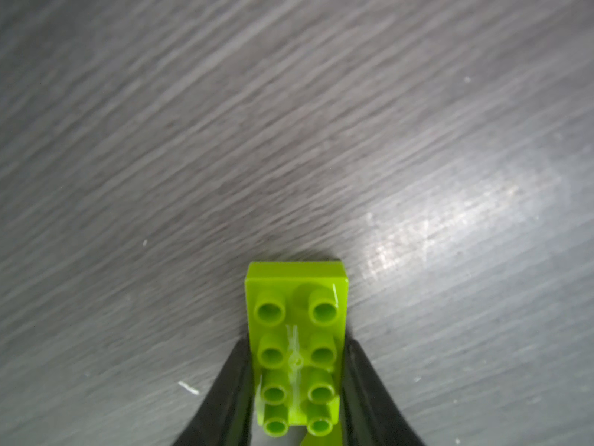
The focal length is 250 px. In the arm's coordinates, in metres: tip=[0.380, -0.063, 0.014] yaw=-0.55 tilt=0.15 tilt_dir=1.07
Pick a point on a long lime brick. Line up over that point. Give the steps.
Long lime brick: at (297, 305)
Spot straight below the gripper: (292, 355)
Error right in the image ~ 0.002 m
Error up in the image ~ 0.029 m
Image right, in the arm's axes = (cos(yaw), sin(yaw)) = (cos(-0.55), sin(-0.55)) = (0.853, -0.523)
Image up, in the arm's axes = (-sin(yaw), cos(yaw)) = (0.523, 0.853)
Move = error right * image right + error up * image up = 0.002 * (0.853, -0.523) + 0.029 * (0.523, 0.853) = (0.017, 0.024) m
Target = tip + move = (0.380, -0.063) + (0.017, 0.024) = (0.397, -0.039) m
Distance to move = sqrt(0.017**2 + 0.024**2) = 0.029 m
Already lined up (within 0.02 m)? 0.029 >= 0.02, so no
